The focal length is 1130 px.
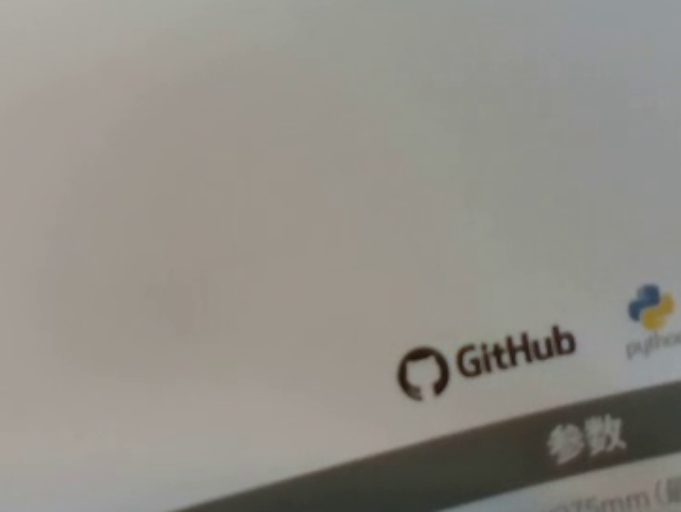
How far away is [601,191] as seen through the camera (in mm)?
114

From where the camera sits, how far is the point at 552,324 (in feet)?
0.379

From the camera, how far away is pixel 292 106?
0.108m

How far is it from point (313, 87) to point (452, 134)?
14 millimetres

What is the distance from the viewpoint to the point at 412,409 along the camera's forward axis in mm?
110

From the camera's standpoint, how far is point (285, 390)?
0.350 ft

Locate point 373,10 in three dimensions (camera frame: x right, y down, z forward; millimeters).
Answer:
(3, -23, 110)

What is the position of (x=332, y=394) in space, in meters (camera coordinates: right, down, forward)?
(-0.001, 0.013, 0.108)

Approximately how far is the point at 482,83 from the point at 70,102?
3.9 cm

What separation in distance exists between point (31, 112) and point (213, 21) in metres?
0.019

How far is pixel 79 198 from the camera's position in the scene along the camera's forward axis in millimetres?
103

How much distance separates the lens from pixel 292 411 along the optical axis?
4.19 inches

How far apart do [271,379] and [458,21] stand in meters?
0.039

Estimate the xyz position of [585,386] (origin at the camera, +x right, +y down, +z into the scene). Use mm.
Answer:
(25, 13, 117)

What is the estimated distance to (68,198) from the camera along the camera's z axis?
103 mm

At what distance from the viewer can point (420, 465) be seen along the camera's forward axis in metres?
0.109
